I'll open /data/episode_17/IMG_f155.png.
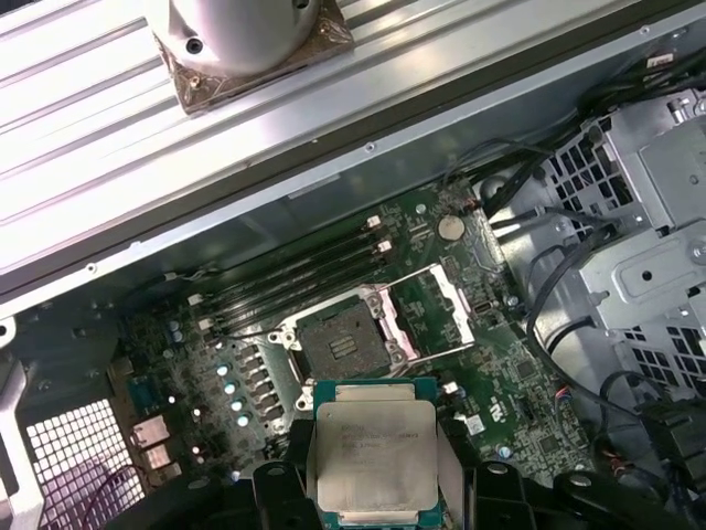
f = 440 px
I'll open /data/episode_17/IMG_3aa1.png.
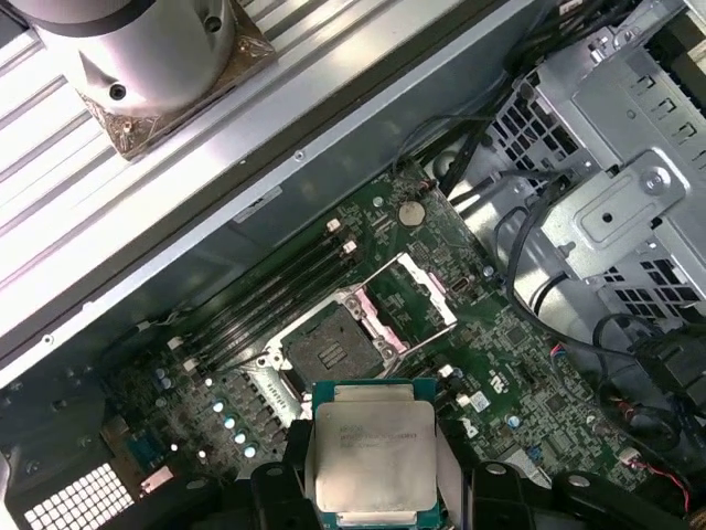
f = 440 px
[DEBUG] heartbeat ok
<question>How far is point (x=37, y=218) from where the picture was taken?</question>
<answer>37.1 centimetres</answer>
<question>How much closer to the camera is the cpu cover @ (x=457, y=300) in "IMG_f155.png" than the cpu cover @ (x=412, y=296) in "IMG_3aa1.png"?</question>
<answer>4.7 centimetres</answer>
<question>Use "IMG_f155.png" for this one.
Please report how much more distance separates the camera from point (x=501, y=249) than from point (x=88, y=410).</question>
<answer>6.2 centimetres</answer>
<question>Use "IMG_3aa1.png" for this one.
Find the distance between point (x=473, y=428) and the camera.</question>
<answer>32.9 centimetres</answer>
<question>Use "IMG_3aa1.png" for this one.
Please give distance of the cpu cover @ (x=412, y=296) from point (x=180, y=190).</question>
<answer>21.3 centimetres</answer>
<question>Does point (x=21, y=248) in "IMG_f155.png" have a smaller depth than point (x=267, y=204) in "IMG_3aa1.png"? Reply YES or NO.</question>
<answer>NO</answer>
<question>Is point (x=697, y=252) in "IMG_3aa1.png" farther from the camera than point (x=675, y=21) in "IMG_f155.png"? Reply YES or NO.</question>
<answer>YES</answer>
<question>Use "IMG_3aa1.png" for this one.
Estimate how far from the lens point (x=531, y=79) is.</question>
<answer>27.3 centimetres</answer>
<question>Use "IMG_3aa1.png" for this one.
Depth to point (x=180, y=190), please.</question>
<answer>37.0 centimetres</answer>
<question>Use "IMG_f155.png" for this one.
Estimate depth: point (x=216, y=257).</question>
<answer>31.3 centimetres</answer>
